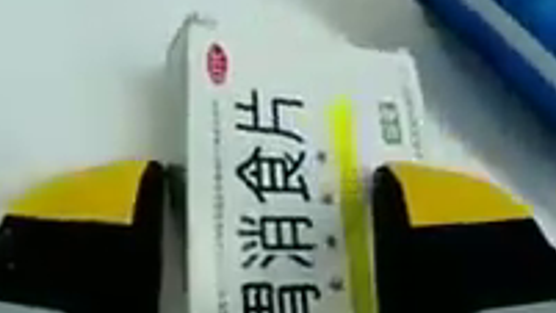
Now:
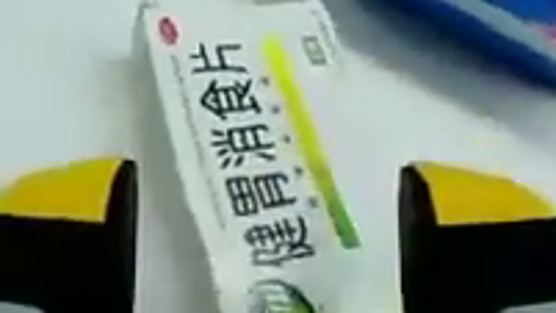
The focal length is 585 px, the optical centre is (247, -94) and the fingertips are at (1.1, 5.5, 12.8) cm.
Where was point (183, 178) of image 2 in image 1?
[193, 269]
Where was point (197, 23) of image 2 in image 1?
[255, 60]
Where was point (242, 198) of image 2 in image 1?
[258, 311]
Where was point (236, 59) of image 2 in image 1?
[293, 121]
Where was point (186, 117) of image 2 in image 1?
[215, 189]
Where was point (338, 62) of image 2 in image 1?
[416, 141]
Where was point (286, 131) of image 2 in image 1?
[332, 230]
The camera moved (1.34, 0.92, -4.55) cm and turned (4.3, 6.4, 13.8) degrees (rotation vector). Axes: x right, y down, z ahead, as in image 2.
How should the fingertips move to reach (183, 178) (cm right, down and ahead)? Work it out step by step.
In image 1: (193, 269)
Lens distortion: too large to triangulate
Depth ≈ 13.5 cm
Right of the camera ≈ -1.6 cm
Down from the camera ≈ 6.9 cm
Offset = (right, down, depth) - fingertips = (-1.6, 6.9, 13.5) - (1.1, 5.5, 12.8) = (-2.7, 1.4, 0.7) cm
Is that point where the fingertips would close? maybe
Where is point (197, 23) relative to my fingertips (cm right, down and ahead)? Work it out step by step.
In image 1: (255, 60)
Lens distortion: small
Without the rotation = (255, 60) rotated by (-4.3, -6.4, -13.8) degrees = (232, 109)
Disparity in y = 109 - 23 = 86 px
Pixels from centre = 109 - (-94) = 203 px
Depth = (focal length * move down - pixels from centre * move ahead) / disparity = (585 * 0.92 - 203 * (-4.55)) / 86 = (538.2 - (-923.65)) / 86 = 1461.85 / 86 = 17.0 cm
Right of the camera = (x - centre x) * depth / focal length = (197 - 247) * 17.0 / 585 = -1.5 cm
Down from the camera = (y - centre y) * depth / focal length = (23 - (-94)) * 17.0 / 585 = 3.4 cm
Offset = (right, down, depth) - fingertips = (-1.5, 3.4, 17.0) - (1.1, 5.5, 12.8) = (-2.6, -2.1, 4.2) cm
Is that point where the fingertips would close? no
